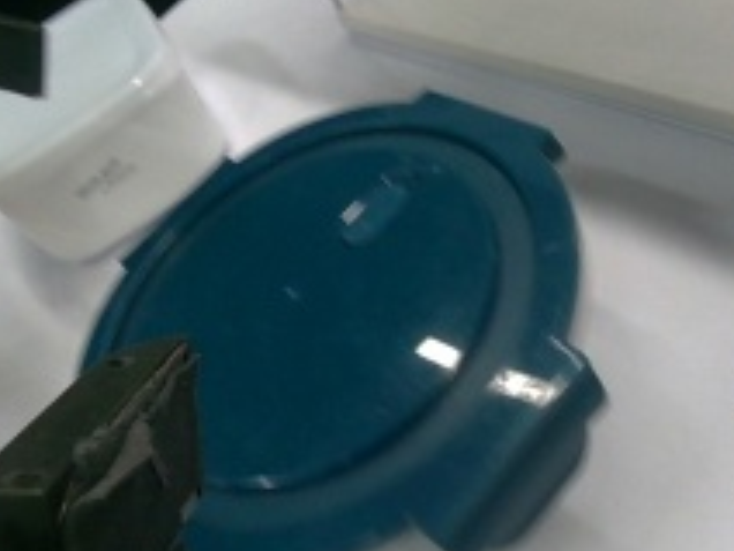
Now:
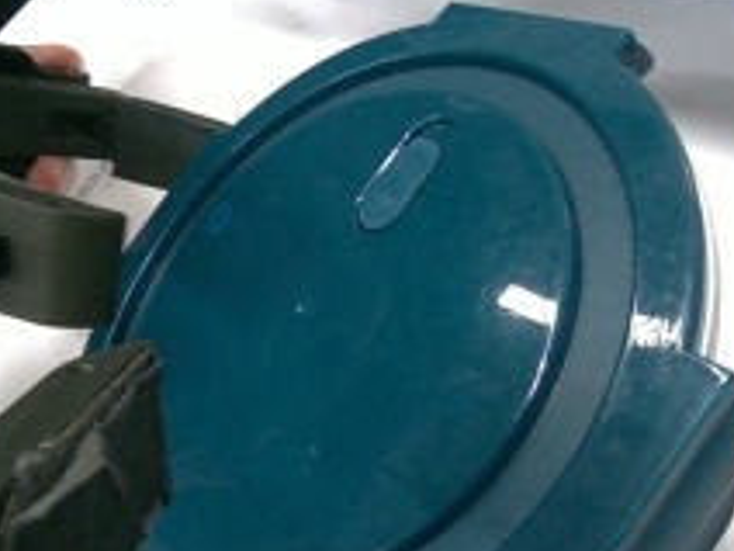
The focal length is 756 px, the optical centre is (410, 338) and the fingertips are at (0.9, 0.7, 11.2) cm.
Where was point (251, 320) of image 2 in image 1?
[251, 301]
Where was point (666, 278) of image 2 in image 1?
[553, 298]
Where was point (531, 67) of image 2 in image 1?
[482, 146]
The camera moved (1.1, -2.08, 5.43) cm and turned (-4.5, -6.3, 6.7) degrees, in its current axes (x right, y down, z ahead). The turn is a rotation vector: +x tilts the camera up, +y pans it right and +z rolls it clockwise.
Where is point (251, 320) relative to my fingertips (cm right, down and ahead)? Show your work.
Same point in image 1: (251, 301)
Lens distortion: small
Without the rotation = (251, 301) rotated by (4.5, 6.3, -6.7) degrees = (329, 256)
Shift in x = 329 − 251 = 78 px
Pixels from centre = 329 − 410 = -81 px
Depth = (focal length × move right − pixels from centre × move ahead) / shift = (756 × 1.1 − (-81) × 5.43) / 78 = (831.6 − (-439.83)) / 78 = 1271.43 / 78 = 16.3 cm
Right of the camera = (x − centre x) × depth / focal length = (251 − 410) × 16.3 / 756 = -3.4 cm
Down from the camera = (y − centre y) × depth / focal length = (320 − 338) × 16.3 / 756 = -0.4 cm
From the fingertips = (right, down, depth) − fingertips = (-3.4, -0.4, 16.3) − (0.9, 0.7, 11.2) = (-4.3, -1.1, 5.1) cm
Is that point where the fingertips would close? no
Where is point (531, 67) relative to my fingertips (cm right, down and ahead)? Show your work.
Same point in image 1: (482, 146)
Lens distortion: small, but the point shifts too little to triangulate reliably
Depth by eye ≈ 14.4 cm
Right of the camera = (x − centre x) × depth / focal length = (531 − 410) × 14.4 / 756 = 2.3 cm
Down from the camera = (y − centre y) × depth / focal length = (67 − 338) × 14.4 / 756 = -5.2 cm
From the fingertips = (right, down, depth) − fingertips = (2.3, -5.2, 14.4) − (0.9, 0.7, 11.2) = (1.4, -5.9, 3.2) cm
Is that point where the fingertips would close? no
